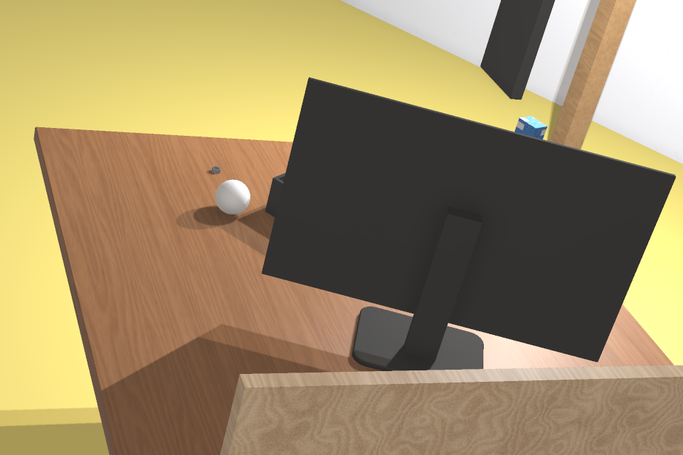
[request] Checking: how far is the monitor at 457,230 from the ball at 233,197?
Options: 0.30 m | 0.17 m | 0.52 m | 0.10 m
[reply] 0.52 m
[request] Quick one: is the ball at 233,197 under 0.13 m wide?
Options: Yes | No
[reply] Yes
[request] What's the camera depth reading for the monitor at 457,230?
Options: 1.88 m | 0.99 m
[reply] 1.88 m
